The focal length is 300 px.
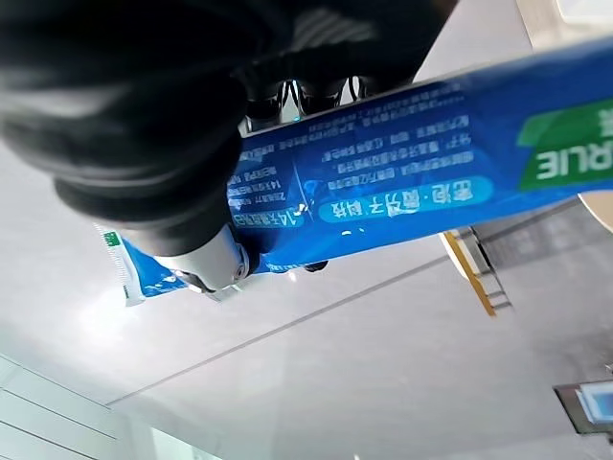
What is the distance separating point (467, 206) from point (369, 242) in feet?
0.116

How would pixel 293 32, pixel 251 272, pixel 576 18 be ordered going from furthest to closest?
pixel 576 18 → pixel 251 272 → pixel 293 32

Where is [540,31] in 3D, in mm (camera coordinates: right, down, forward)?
(340, -291, 411)

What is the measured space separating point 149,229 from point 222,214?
21 mm

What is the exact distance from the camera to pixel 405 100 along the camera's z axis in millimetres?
96

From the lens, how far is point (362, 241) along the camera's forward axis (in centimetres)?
11.9

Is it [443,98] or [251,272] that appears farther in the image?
[251,272]

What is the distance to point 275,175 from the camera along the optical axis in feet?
0.353

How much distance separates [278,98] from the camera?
0.374 ft

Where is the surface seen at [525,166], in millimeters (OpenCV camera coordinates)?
(71, -23, 92)

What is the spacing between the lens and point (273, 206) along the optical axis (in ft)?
0.364

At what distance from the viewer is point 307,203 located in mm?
110

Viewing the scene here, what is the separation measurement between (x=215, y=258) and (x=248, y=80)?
0.055 m

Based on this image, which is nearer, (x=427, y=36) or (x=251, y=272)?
(x=427, y=36)

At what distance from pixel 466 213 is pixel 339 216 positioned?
0.139ft

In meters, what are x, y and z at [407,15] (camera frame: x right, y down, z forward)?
(0.025, -0.050, 0.067)

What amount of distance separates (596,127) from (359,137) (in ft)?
0.213

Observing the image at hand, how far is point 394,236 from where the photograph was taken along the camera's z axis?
0.116 meters

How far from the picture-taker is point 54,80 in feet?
0.134

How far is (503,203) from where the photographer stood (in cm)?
9.7

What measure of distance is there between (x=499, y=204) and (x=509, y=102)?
3.0 cm

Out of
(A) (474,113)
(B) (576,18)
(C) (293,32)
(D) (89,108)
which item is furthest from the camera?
(B) (576,18)

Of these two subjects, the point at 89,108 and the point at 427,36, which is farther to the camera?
the point at 427,36
